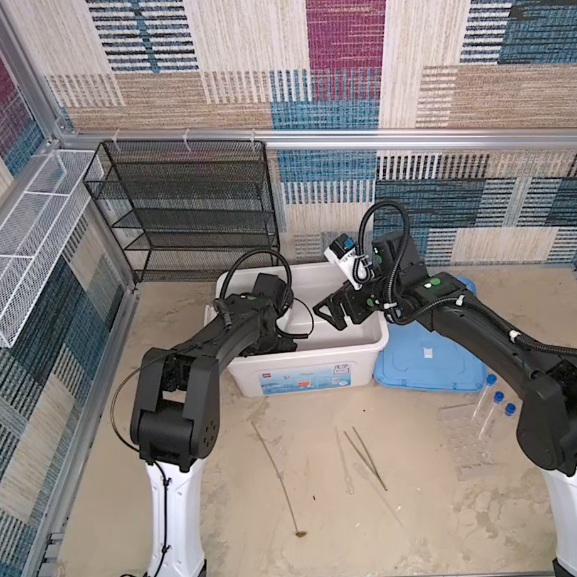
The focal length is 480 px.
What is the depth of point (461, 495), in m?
0.867
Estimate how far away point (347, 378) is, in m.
0.973
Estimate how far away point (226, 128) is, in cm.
96.5
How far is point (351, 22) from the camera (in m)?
0.818
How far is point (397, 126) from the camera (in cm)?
98.3
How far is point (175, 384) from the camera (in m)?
0.614
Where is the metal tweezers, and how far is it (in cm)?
(372, 467), 90.1 cm
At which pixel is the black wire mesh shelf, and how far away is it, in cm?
(170, 204), 110.9 cm
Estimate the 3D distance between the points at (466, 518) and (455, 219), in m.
0.687
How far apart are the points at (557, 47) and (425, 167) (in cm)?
32.5
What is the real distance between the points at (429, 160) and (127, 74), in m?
0.623
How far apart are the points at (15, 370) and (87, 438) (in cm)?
22.1
